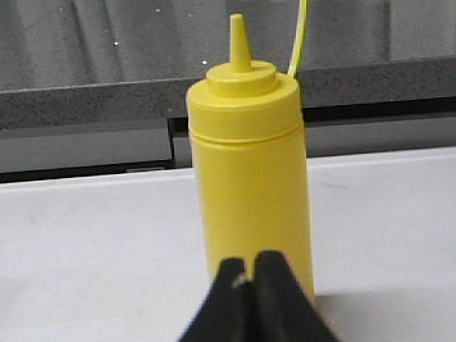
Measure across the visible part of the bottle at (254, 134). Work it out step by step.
Physical span ≈ 6.0 cm
Endpoints: (189, 134), (303, 135)
Span in pixels = √((303 − 189)² + (135 − 134)²) = 114 px
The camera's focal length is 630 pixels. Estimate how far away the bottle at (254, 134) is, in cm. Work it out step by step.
Depth = focal length × physical span / span in pixels = 630 × 6.0 / 114 = 33.2 cm
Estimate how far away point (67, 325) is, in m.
0.422
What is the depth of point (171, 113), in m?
0.610
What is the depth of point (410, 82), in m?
0.593
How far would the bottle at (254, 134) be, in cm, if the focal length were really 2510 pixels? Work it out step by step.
Depth = focal length × physical span / span in pixels = 2510 × 6.0 / 114 = 132.1 cm
